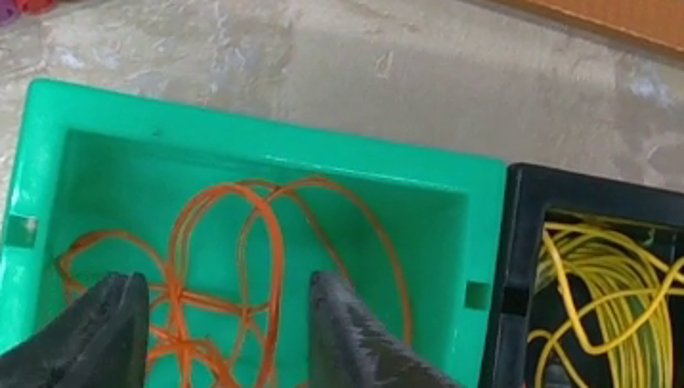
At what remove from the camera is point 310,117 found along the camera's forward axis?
28.1 centimetres

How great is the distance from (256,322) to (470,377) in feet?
0.28

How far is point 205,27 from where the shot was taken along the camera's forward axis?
271 mm

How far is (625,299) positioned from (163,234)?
0.16 metres

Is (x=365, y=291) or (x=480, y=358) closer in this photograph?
(x=480, y=358)

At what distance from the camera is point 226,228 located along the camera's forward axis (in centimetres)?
26.8

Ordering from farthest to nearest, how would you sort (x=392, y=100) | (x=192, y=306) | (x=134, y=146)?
(x=392, y=100)
(x=192, y=306)
(x=134, y=146)

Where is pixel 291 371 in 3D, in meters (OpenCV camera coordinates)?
(-0.018, 0.058, 0.275)

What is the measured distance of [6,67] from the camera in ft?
0.83

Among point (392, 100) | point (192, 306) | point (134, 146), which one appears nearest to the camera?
point (134, 146)

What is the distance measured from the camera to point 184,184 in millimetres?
264

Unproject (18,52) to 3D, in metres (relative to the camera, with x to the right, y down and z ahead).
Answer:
(-0.104, -0.045, 0.253)

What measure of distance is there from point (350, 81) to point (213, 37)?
5.0cm

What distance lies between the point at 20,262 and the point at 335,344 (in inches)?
3.76

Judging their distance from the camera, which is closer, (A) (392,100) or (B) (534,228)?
(B) (534,228)

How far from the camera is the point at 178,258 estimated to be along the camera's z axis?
26.4 centimetres

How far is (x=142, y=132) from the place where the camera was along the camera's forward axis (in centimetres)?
18.7

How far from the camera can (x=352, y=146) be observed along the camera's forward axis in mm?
203

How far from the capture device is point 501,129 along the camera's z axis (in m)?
0.30

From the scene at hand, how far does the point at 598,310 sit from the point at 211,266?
136 mm

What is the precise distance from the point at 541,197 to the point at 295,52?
105 mm

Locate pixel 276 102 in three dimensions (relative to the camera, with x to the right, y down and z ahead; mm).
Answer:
(-23, -31, 278)

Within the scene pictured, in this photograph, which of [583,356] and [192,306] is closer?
[192,306]
